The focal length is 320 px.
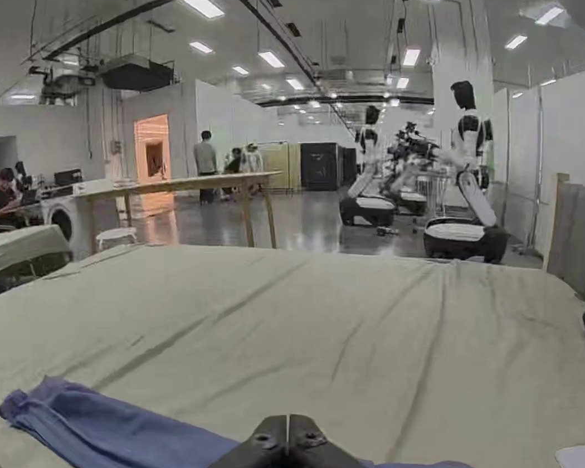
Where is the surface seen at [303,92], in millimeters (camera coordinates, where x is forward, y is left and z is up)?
(8246, -314, 3906)

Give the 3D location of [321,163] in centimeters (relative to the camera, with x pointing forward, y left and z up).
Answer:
(788.8, -71.8, 179.0)

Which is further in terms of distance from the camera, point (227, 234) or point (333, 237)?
point (227, 234)

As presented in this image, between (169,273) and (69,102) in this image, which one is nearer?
(169,273)

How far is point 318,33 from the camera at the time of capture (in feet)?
26.070

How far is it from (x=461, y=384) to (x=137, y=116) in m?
8.720

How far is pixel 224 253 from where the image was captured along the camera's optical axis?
1255mm

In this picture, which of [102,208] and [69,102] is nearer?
[102,208]

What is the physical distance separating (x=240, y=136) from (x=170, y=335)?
8.032 m

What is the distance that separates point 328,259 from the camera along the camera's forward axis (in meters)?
1.132

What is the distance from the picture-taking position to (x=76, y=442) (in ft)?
0.960

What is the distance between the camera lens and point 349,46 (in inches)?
316.06

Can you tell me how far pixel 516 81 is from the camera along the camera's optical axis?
21.225ft

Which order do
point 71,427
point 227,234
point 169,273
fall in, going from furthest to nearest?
point 227,234, point 169,273, point 71,427

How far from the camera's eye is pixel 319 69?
8.435 meters

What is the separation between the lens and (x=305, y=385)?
453 millimetres

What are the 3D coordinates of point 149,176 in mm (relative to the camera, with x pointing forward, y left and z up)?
(7581, 3654, 1564)

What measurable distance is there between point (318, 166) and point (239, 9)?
4558 mm

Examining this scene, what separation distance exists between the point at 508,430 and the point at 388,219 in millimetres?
3689

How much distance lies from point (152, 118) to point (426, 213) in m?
6.651

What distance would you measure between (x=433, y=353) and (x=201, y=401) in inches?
16.41

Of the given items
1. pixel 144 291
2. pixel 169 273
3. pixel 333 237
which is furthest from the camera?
pixel 333 237

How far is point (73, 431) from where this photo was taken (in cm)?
30.8
